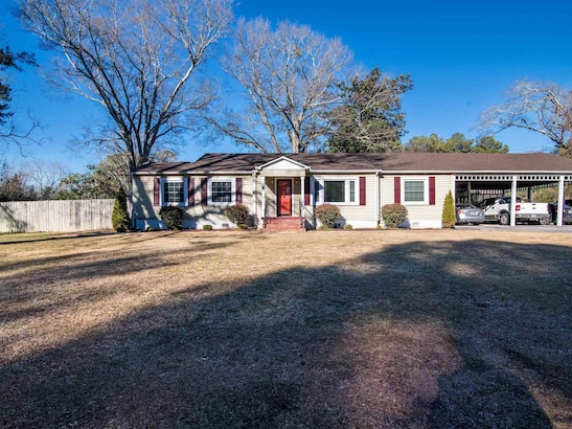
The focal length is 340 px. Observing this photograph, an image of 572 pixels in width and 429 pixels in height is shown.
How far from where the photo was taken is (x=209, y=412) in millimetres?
2126

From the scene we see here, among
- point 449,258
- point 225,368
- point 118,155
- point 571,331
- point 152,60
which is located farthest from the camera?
point 118,155

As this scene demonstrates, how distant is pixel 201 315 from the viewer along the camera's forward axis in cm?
399

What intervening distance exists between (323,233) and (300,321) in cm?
1004

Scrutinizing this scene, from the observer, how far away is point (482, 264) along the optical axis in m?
6.96

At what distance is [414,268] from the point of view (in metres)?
6.59

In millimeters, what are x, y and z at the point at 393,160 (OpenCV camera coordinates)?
(5888, -2947, 18436)

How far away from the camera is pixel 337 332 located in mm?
3424

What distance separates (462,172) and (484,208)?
408cm

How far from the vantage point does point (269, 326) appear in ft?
11.8

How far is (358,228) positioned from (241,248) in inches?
319

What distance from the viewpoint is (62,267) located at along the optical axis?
718cm

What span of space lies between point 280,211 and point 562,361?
46.9 feet

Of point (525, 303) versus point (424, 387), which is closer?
point (424, 387)

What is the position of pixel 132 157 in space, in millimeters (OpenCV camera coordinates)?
(-9572, -3561, 21187)

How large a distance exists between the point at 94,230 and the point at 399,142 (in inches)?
1005

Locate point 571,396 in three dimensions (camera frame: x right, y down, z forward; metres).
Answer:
(1.93, 1.23, 2.28)

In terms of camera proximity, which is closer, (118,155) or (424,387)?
(424,387)

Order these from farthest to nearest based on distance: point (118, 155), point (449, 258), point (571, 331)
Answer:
point (118, 155) > point (449, 258) > point (571, 331)

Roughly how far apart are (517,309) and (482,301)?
393mm

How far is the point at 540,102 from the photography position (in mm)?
28229

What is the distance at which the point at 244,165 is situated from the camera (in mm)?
17298

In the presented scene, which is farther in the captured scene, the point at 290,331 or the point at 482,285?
the point at 482,285
